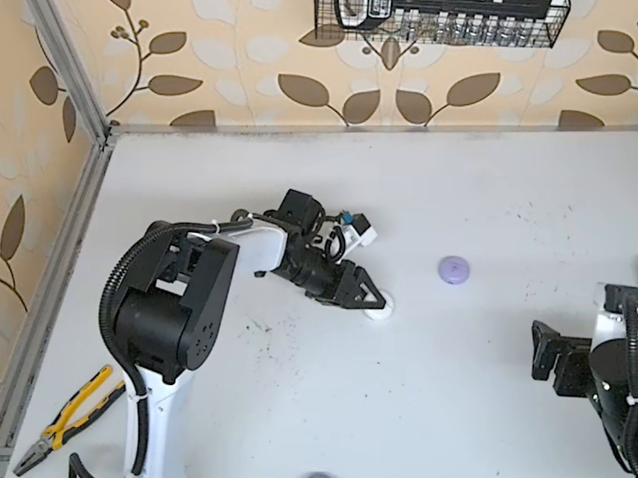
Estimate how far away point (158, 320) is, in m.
0.565
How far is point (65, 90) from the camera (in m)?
1.156
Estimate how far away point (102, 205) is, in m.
1.134
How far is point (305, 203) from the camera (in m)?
0.875
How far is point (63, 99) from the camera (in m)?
1.156
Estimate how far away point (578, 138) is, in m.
1.218
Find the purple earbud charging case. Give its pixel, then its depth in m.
(454, 270), 1.000 m
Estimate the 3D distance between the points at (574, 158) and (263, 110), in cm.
62.3
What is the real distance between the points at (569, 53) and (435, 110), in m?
0.273
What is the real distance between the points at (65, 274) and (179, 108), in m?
0.395
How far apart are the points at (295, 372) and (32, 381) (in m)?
0.405
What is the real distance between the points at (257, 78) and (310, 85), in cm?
10.4
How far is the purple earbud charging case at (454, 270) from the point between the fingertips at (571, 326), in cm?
24.5
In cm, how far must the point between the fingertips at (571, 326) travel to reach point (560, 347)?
9.5
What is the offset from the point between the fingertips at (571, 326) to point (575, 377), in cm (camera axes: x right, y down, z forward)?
-2.8, 3.9, -9.1
